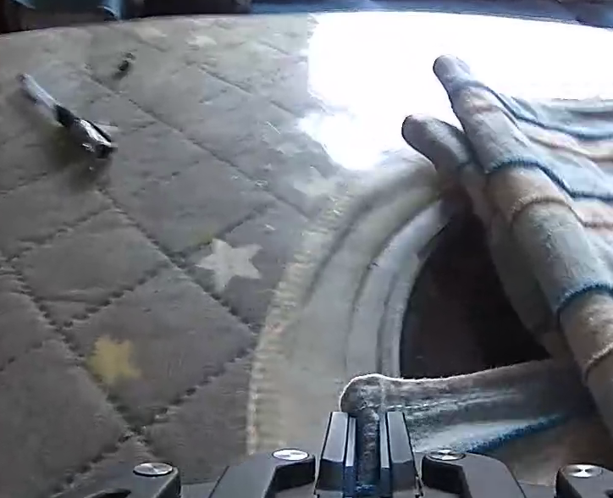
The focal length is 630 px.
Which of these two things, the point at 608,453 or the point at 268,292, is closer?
the point at 608,453

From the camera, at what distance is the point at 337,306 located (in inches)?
8.56

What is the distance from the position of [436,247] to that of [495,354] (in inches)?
2.18

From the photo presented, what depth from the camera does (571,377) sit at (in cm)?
18.4

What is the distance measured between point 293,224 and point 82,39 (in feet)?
0.982

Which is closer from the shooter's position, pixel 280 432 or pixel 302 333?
pixel 280 432

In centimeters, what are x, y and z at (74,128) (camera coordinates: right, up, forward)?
(-12.4, 6.4, 31.6)

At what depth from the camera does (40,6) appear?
117.0cm

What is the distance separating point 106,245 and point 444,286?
5.40 inches

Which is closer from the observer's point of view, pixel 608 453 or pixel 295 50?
pixel 608 453

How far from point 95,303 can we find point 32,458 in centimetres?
6.8

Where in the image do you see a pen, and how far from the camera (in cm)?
(64, 115), 32.6 cm

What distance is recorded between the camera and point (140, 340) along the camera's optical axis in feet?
0.693

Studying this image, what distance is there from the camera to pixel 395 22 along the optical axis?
44.6cm

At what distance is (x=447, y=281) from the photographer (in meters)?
0.231

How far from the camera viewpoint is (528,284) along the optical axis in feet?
0.664

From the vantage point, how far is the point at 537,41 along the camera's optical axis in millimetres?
421

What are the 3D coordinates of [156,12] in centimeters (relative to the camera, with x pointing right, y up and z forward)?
(-35.3, 54.3, 135.5)
